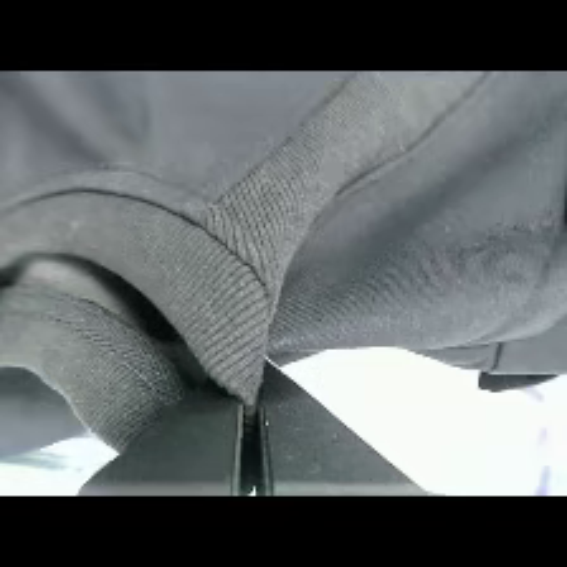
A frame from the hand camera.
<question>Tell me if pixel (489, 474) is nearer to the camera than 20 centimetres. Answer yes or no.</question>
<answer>no</answer>
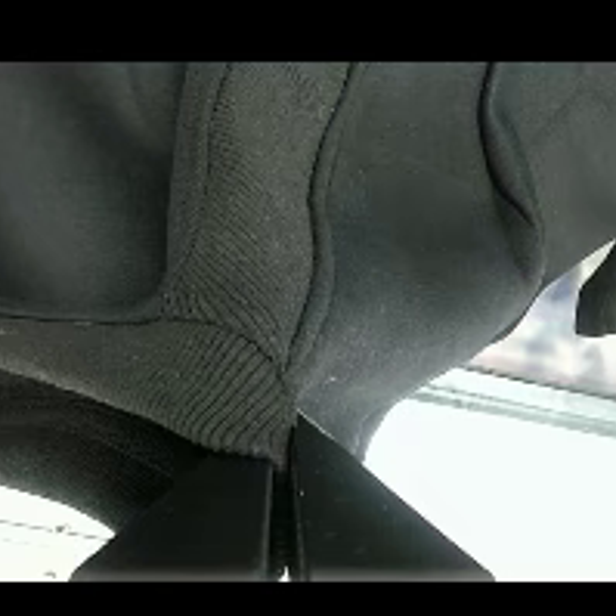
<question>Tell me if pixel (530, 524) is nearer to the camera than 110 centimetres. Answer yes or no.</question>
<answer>yes</answer>
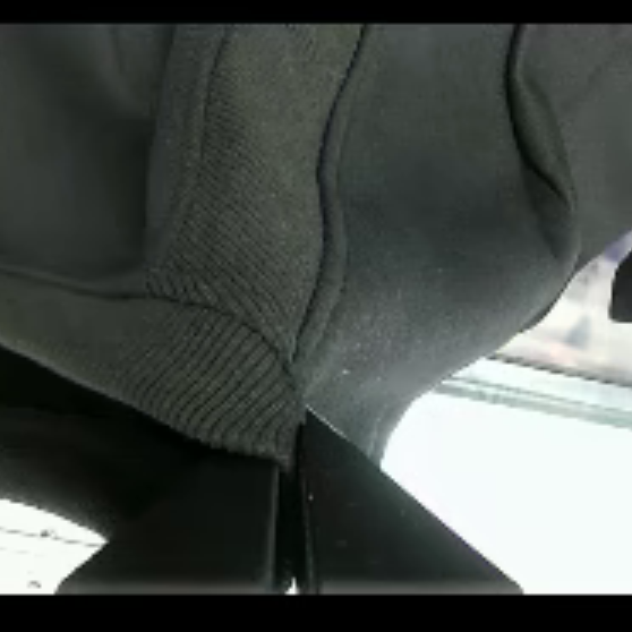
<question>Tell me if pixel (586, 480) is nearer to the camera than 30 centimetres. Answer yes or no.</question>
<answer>no</answer>
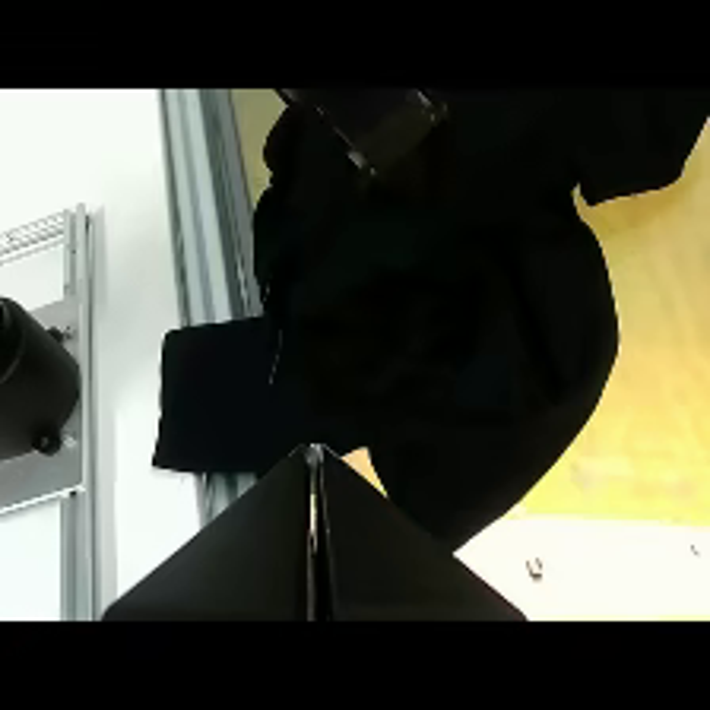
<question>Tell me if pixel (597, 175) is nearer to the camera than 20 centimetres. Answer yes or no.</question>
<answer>no</answer>
